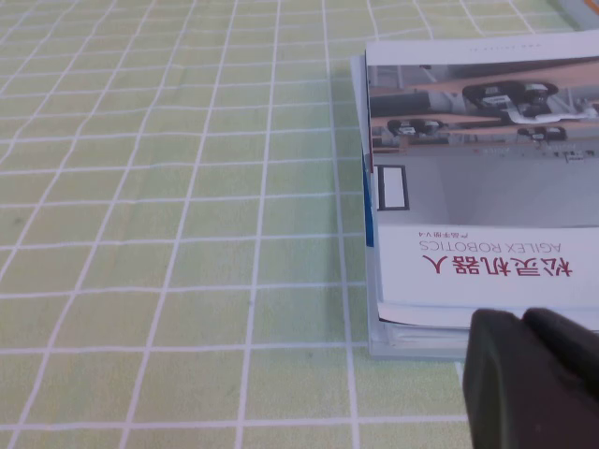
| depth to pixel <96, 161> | 42.1 cm |
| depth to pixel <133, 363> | 28.2 cm |
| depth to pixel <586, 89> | 38.5 cm |
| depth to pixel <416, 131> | 36.3 cm |
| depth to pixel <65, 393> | 27.3 cm |
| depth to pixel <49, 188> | 40.3 cm |
